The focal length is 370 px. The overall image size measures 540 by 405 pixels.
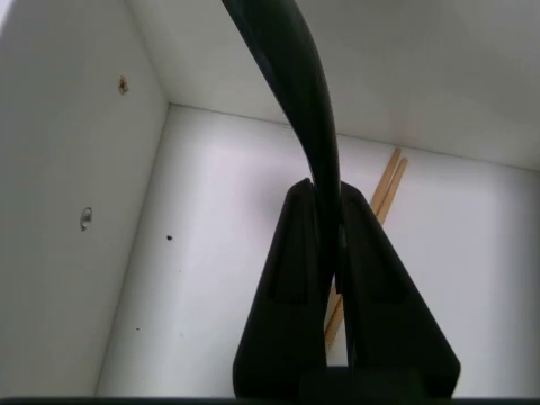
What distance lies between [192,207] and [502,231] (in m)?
0.185

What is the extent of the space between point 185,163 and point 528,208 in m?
0.211

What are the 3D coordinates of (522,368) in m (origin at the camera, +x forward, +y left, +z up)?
(0.190, -0.139, -0.092)

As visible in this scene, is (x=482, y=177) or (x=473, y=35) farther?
(x=482, y=177)

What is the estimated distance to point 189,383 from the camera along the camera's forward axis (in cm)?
19.4

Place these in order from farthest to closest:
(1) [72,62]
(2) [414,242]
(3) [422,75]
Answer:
(2) [414,242], (3) [422,75], (1) [72,62]

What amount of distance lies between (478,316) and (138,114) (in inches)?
8.48

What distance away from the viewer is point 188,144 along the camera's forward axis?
22.7cm

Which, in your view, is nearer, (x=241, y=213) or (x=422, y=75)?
(x=422, y=75)

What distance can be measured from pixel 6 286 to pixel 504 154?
9.72 inches

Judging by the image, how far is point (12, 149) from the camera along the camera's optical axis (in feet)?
0.369

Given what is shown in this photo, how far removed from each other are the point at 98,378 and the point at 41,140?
0.453ft

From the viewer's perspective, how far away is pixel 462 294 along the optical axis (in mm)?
200

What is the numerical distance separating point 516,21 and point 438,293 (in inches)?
5.48

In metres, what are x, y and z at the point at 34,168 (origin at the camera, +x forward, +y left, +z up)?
(0.123, 0.075, 0.011)

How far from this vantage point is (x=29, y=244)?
4.99 inches

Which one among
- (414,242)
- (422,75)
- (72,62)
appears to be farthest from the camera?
(414,242)

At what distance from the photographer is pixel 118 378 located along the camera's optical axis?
7.81 inches

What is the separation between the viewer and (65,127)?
5.32 inches

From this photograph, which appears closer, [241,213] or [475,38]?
[475,38]

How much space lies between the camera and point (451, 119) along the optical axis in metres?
0.192

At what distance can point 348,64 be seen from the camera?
0.171 meters

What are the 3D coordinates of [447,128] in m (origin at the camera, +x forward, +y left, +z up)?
(0.200, -0.101, 0.042)
